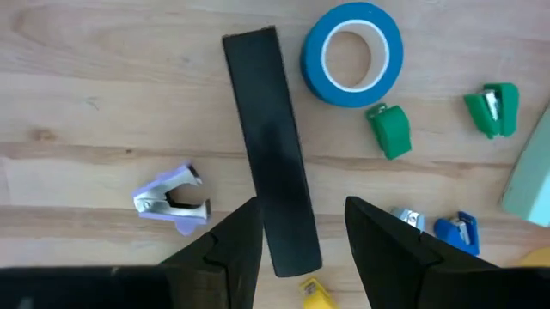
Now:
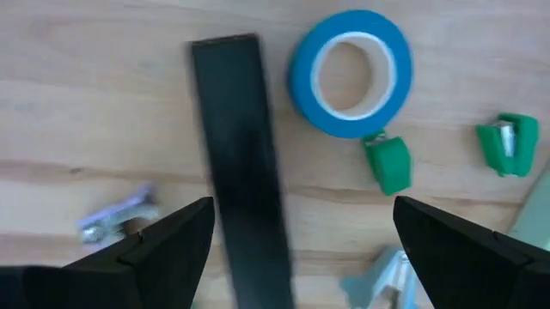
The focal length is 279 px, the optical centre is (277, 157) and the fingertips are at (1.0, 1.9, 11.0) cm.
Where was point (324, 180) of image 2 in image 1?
[335, 150]
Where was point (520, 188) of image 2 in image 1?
[510, 149]
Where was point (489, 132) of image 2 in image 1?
[475, 99]
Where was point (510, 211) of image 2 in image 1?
[504, 171]
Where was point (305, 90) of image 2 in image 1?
[316, 71]
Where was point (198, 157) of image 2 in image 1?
[227, 135]
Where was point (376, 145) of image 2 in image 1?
[378, 115]
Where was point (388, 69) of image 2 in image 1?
[383, 50]
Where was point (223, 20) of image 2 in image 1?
[245, 18]
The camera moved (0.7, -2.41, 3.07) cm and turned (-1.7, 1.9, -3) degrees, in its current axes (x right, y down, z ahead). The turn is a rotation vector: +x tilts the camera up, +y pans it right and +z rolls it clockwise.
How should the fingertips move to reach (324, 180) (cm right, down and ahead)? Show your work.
In image 1: (335, 150)
Lens distortion: small
With the camera's turn undone = (335, 150) rotated by (1.7, -1.9, 3) degrees = (326, 145)
Parallax in y = 145 − 180 = -35 px
Pixels from centre = 145 − 157 = -12 px
Depth = (focal length × move down − pixels from centre × move ahead) ÷ parallax = (279 × (-2.41) − (-12) × 3.07) ÷ (-35) = (-672.39 − (-36.84)) ÷ (-35) = -635.55 ÷ (-35) = 18.2 cm
Right of the camera = (x − centre x) × depth ÷ focal length = (324 − 277) × 18.2 ÷ 279 = 3.1 cm
Down from the camera = (y − centre y) × depth ÷ focal length = (180 − 157) × 18.2 ÷ 279 = 1.5 cm
From the fingertips = (right, down, depth) − fingertips = (3.1, 1.5, 18.2) − (1.0, 1.9, 11.0) = (2.1, -0.4, 7.2) cm
If I closed now, would that point be between the fingertips? no
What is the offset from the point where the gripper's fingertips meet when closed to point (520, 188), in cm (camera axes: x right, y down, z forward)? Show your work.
In image 1: (510, 149)
Lens distortion: small
With the camera's turn undone = (510, 149) rotated by (1.7, -1.9, 3) degrees = (495, 153)
Parallax in y = 153 − 188 = -35 px
Pixels from centre = 153 − 157 = -4 px
Depth = (focal length × move down − pixels from centre × move ahead) ÷ parallax = (279 × (-2.41) − (-4) × 3.07) ÷ (-35) = (-672.39 − (-12.28)) ÷ (-35) = -660.11 ÷ (-35) = 18.9 cm
Right of the camera ≈ 16.7 cm
Down from the camera ≈ 2.1 cm
From the fingertips = (right, down, depth) − fingertips = (16.7, 2.1, 18.9) − (1.0, 1.9, 11.0) = (15.7, 0.2, 7.9) cm
If I closed now, would that point be between the fingertips? no
